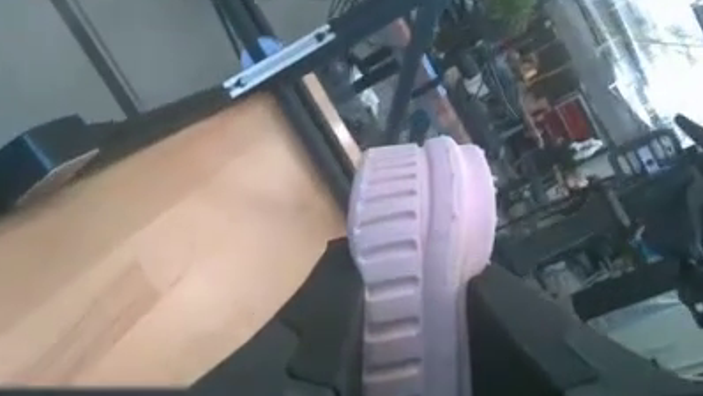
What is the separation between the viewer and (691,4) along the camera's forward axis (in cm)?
406.0

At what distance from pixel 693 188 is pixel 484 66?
1820 millimetres

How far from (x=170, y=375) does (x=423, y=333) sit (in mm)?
345

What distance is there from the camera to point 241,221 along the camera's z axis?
0.545m

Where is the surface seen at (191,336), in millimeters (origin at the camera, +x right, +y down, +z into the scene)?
(-117, 101, 421)

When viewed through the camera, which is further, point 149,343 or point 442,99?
point 442,99

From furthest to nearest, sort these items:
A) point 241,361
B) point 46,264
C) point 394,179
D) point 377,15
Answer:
point 377,15
point 46,264
point 394,179
point 241,361

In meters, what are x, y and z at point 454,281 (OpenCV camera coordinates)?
(0.016, 0.013, 0.089)

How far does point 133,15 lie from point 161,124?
168.2 cm

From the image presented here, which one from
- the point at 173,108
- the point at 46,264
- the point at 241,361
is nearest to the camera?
the point at 241,361

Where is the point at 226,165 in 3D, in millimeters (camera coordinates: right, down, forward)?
(-123, -33, 565)

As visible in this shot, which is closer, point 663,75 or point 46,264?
point 46,264

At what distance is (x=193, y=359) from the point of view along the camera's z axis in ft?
1.357

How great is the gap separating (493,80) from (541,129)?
196.4 cm

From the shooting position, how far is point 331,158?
2.516 ft

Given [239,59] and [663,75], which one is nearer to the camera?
[239,59]

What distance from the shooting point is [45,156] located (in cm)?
29.7

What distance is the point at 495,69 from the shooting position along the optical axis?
7.601 ft

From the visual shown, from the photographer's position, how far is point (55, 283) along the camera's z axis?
33.9 centimetres

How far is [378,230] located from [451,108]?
1.933 metres

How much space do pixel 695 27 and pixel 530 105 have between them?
1.262 m

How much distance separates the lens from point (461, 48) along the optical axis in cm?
214.5

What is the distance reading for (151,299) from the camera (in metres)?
0.402
